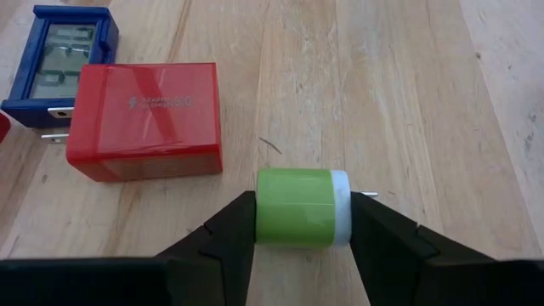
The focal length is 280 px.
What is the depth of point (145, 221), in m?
0.116
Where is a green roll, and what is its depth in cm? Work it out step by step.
Position in the image: (303, 220)
Edges: (303, 169), (303, 246)
Size in pixels = 246 - 169 = 77 px
True size: about 2.9 cm
Depth = focal length * true size / size in pixels = 280 * 2.9 / 77 = 10.5 cm
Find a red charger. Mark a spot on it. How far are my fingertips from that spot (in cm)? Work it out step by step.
Where the fingertips would meet: pixel (300, 202), depth: about 10.9 cm
Red charger: pixel (146, 128), depth: about 10.5 cm
Ahead = object depth - fingertip depth = 10.5 - 10.9 = -0.4 cm
Right of the fingertips: about -5.9 cm
Down from the fingertips: about -2.9 cm
Straight-line distance = sqrt(ahead^2 + right^2 + down^2) = sqrt((-0.4)^2 + (-5.9)^2 + (-2.9)^2) = 6.6 cm
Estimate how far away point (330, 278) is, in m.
0.115
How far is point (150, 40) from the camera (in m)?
0.155
